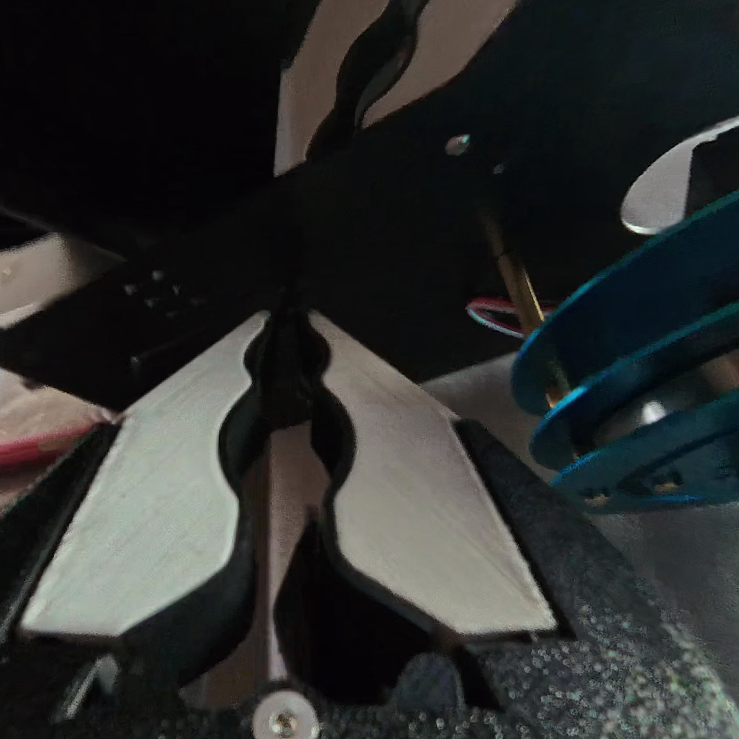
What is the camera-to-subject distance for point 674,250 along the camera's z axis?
0.337 feet

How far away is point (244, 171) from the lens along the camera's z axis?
33.0 cm

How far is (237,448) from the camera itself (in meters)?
0.096

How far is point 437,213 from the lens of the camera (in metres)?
0.144

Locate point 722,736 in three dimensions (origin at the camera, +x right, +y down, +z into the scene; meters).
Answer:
(0.033, 0.036, 0.060)

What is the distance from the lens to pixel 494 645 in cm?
6.5

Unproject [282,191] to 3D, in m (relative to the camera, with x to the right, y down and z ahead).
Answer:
(-0.021, -0.041, 0.126)

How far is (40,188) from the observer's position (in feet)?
0.792

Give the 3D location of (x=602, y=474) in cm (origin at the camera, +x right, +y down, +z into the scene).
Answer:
(4.5, 2.1, 12.0)

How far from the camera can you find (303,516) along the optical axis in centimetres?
22.7

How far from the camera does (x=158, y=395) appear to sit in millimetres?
96

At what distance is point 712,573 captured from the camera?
6.81 inches
